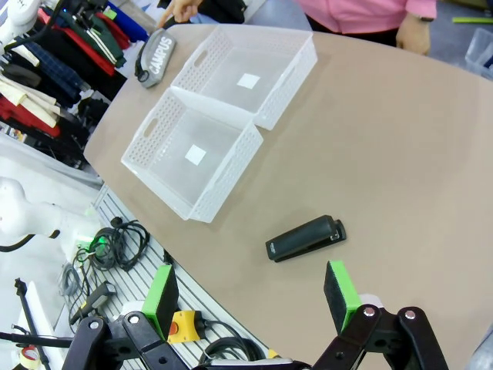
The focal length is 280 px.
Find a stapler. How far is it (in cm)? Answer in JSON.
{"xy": [306, 238], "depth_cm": 38.4}
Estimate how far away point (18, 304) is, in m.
1.173
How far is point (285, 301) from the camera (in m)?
0.413
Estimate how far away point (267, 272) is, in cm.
44.4
